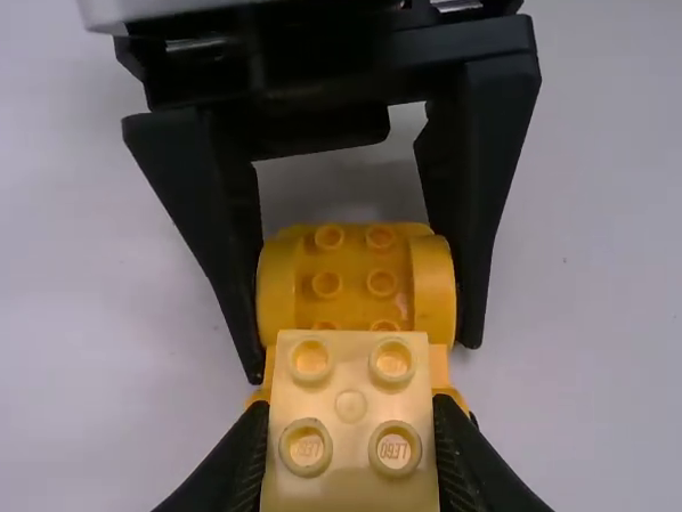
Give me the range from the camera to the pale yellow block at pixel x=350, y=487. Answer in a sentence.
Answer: It's 80 mm away.
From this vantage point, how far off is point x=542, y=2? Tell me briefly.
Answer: Roughly 241 mm.
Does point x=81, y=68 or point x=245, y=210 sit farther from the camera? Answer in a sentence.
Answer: I think point x=81, y=68.
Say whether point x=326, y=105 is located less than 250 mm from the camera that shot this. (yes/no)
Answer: Yes.
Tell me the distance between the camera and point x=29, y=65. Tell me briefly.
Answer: Roughly 240 mm from the viewpoint.
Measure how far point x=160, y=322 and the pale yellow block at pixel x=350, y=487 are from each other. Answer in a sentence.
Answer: They're about 103 mm apart.
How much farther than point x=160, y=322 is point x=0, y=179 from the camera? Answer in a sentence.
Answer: Point x=0, y=179 is farther by 41 mm.
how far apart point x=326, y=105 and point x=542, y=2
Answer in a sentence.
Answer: I get 188 mm.
